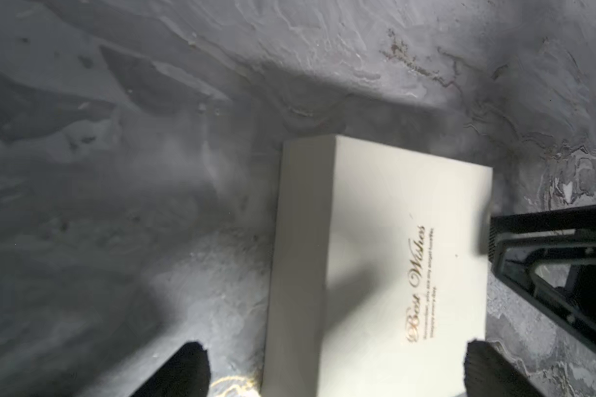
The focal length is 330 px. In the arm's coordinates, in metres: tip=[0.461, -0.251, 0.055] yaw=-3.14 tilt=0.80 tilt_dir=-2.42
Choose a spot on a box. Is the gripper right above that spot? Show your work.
Box: at (383, 279)
Spot straight below the gripper: (327, 354)
Offset right in the image ≈ 0.023 m
Offset up in the image ≈ 0.018 m
Image right, in the arm's axes = (cos(yaw), sin(yaw)) = (cos(-3.14), sin(-3.14)) = (-1.000, -0.002)
Image up, in the arm's axes = (-sin(yaw), cos(yaw)) = (0.002, -1.000)
Move = offset right · image right + offset up · image up = 0.023 · (-1.000, -0.002) + 0.018 · (0.002, -1.000) = (-0.023, -0.018) m
New position = tip + move = (0.461, -0.251) + (-0.023, -0.018) = (0.438, -0.269) m
Length of the move = √((-0.023)² + (-0.018)²) = 0.029 m
Lined up (within 0.02 m)? 0.029 ≥ 0.02, so no
